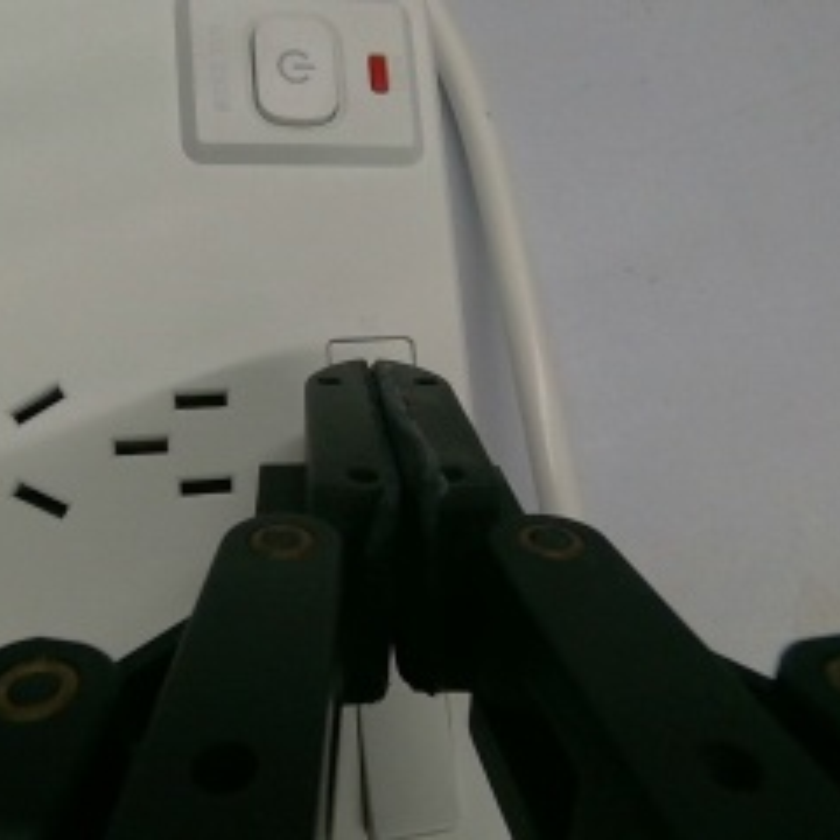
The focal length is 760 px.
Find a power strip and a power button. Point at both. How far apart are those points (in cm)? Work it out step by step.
Power strip: pixel (176, 218), depth ≈ 11.6 cm
Power button: pixel (295, 57), depth ≈ 12.1 cm
Offset in the image plane ≈ 3.3 cm
Depth offset = 12.1 - 11.6 = 0.5 cm
Straight-line distance = √(offset in the image plane² + depth offset²) = √(3.3² + 0.5²) = 3.3 cm
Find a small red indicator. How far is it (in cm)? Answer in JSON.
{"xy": [376, 61], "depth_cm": 12.4}
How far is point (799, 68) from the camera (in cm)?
17.0
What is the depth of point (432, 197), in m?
0.124
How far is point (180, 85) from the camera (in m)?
0.119
